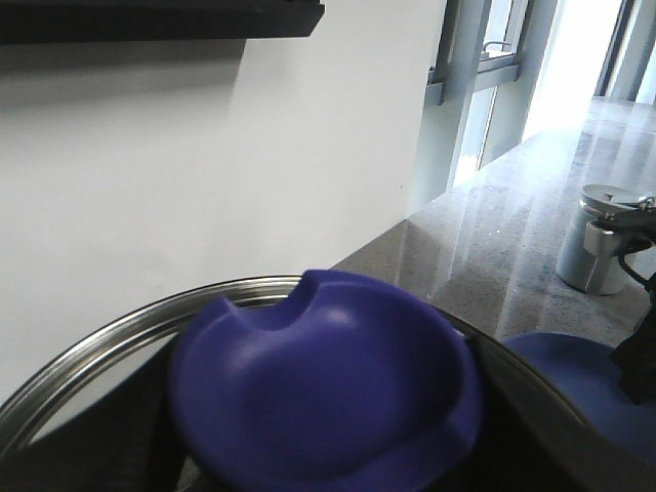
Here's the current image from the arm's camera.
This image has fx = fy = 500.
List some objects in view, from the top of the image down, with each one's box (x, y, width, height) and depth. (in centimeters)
- silver metal can: [556, 184, 86, 111], 64.8 cm
- blue plate: [504, 333, 152, 132], 46.1 cm

